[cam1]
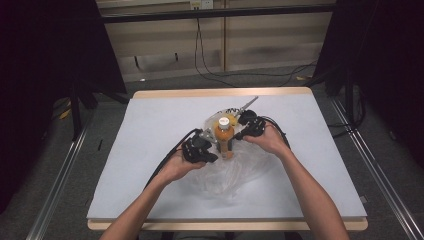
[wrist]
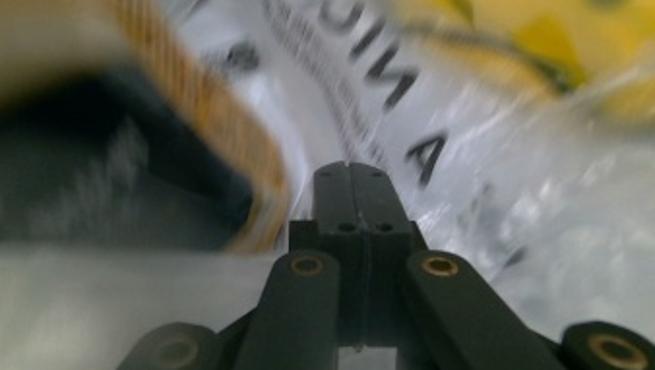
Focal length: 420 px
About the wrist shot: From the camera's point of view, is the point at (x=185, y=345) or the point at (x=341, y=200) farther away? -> The point at (x=341, y=200)
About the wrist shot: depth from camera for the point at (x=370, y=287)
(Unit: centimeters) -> About 8.2 centimetres
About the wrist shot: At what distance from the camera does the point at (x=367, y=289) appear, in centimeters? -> About 8.2 centimetres
